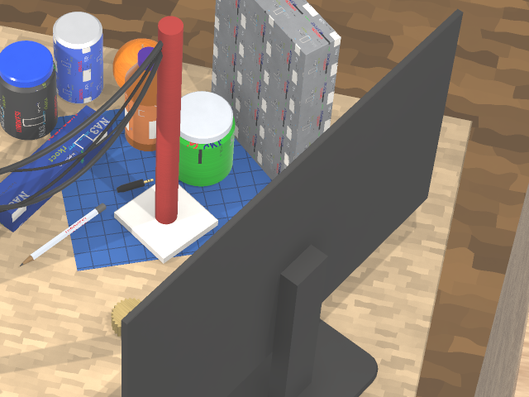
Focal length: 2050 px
**Question:** At what distance from the camera does the plug seen at <132, 185> appear in feet? Tell me briefly.
**Answer:** Roughly 8.9 feet from the viewpoint.

**Question:** Is distance camera to the jar seen at <27, 90> smaller than 20 feet? Write 1 for yes and 0 for no.
**Answer:** 1

**Question:** Estimate depth: point <79, 47>. Answer in feet. Tell me briefly.
**Answer:** Looks like 8.9 feet.

**Question:** Which one's further back, point <148, 116> or point <145, 322>? Answer in a sentence.
**Answer:** It would be point <148, 116>.

